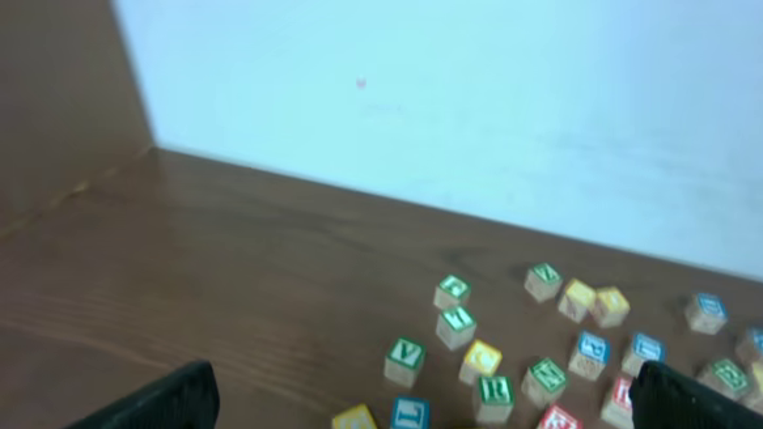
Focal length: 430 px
### Please estimate the fingertips' distance from the block located at 354,427. [cm]
28.2

